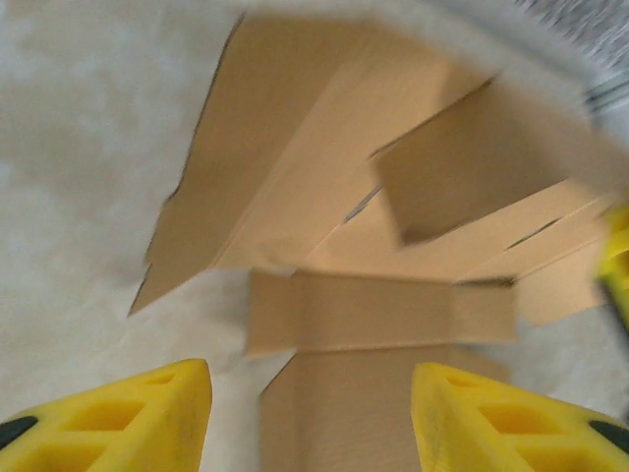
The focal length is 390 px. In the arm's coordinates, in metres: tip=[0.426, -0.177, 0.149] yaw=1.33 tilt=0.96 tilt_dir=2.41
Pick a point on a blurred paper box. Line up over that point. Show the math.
Blurred paper box: pixel (324, 197)
Spot straight below the gripper: (168, 379)
Gap right in the picture ≈ 0.040 m
Gap up in the picture ≈ 0.080 m
Picture right, in the arm's axes = (cos(yaw), sin(yaw)) = (cos(1.33), sin(1.33)) = (0.238, 0.971)
Picture up, in the arm's axes = (-sin(yaw), cos(yaw)) = (-0.971, 0.238)
Move = gap right × picture right + gap up × picture up = 0.040 × (0.238, 0.971) + 0.080 × (-0.971, 0.238) = (-0.068, 0.058) m
Goal = tip + move = (0.426, -0.177) + (-0.068, 0.058) = (0.358, -0.119) m
Distance to move = √((-0.068)² + 0.058²) = 0.089 m
Already lined up (within 0.02 m)? 0.089 ≥ 0.02, so no
